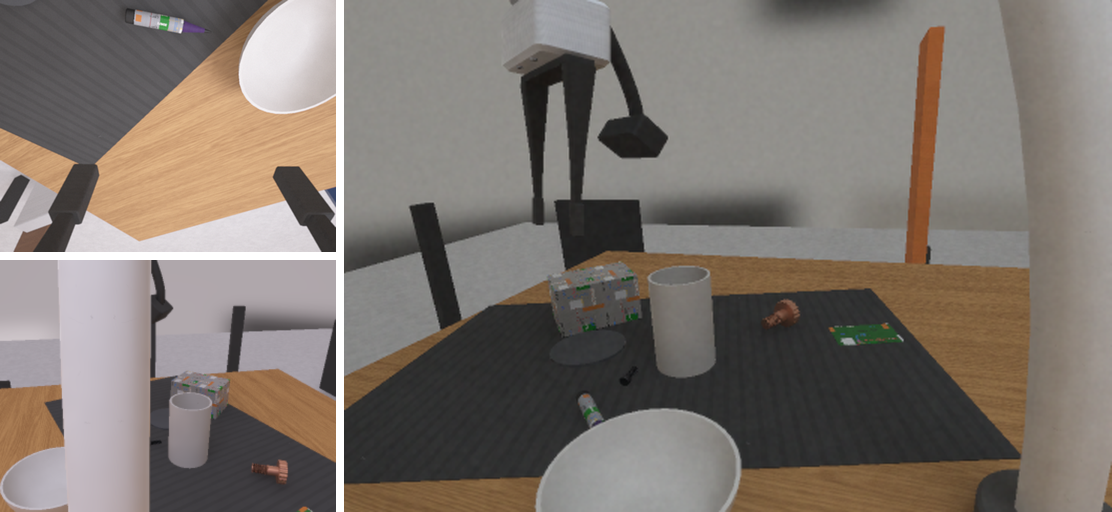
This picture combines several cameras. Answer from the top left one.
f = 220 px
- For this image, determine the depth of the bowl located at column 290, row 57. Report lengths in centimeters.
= 27.1
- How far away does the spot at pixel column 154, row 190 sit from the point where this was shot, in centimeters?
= 46.7
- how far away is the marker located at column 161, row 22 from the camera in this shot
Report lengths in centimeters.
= 23.1
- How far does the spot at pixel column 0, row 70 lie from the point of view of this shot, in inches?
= 10.9
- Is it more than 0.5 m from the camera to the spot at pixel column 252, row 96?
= No
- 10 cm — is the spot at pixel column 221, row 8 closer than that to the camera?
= No
